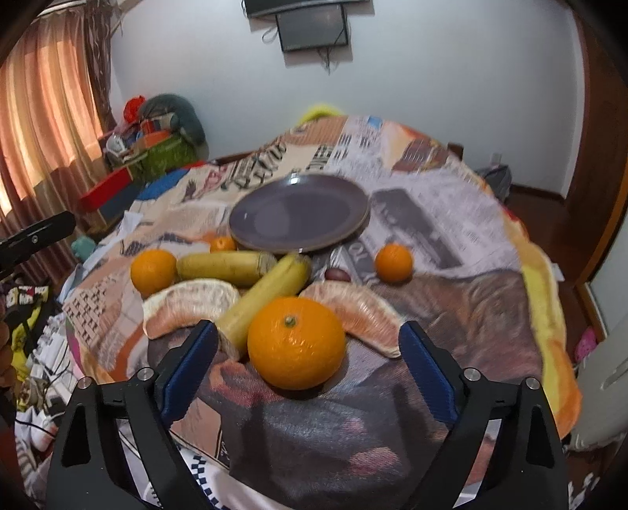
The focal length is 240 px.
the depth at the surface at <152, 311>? 21.4 centimetres
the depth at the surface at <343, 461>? 11.3 centimetres
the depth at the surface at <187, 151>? 151.9 centimetres
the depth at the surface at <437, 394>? 6.5 centimetres
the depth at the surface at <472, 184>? 38.0 centimetres
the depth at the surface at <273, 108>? 136.6 centimetres
